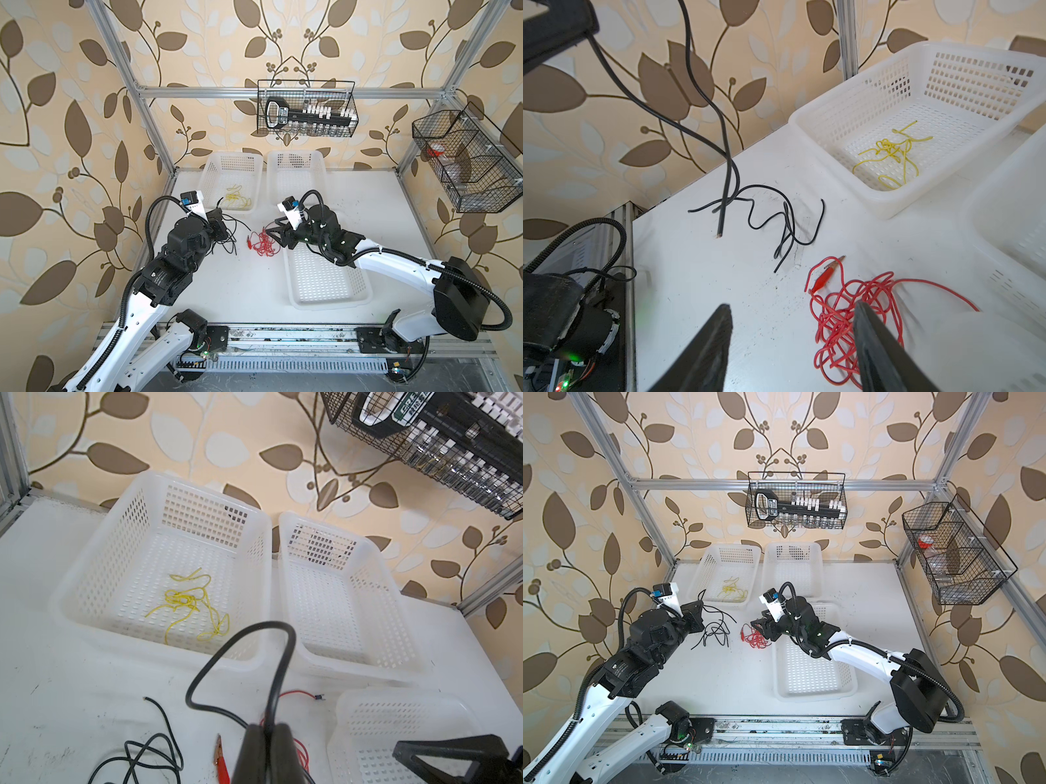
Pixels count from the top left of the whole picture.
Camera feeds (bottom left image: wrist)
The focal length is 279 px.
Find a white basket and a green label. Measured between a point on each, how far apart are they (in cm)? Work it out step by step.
White basket: at (111, 565), depth ≈ 42.7 cm
Green label: at (420, 403), depth ≈ 35.3 cm
Gap across the image ≈ 47.3 cm
Depth gap = 42.7 − 35.3 = 7.4 cm
Total distance = √(gap across the image² + depth gap²) = √(47.3² + 7.4²) = 47.9 cm
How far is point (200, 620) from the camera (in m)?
0.483
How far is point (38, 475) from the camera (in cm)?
55.0
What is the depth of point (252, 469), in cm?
55.9
